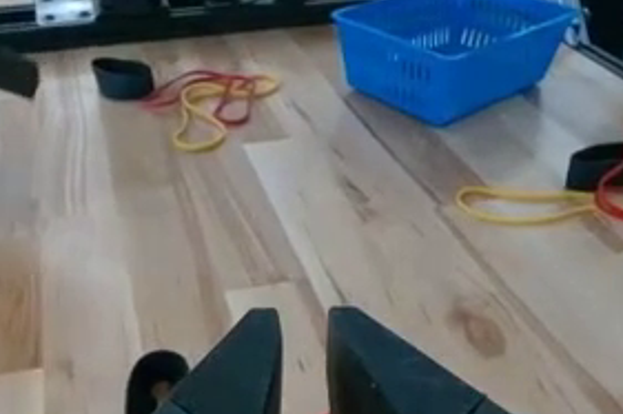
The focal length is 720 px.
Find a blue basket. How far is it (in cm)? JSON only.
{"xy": [444, 71], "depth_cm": 46.5}
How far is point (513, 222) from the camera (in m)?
0.402
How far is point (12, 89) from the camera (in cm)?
37.3
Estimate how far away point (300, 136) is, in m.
0.489
